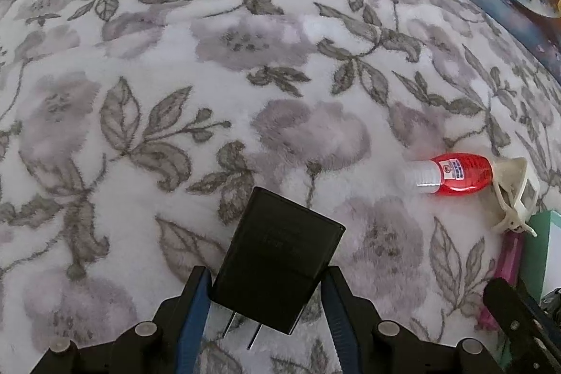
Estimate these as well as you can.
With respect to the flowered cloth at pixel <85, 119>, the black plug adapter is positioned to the right in the frame.
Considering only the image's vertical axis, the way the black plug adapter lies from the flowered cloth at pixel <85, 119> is down.
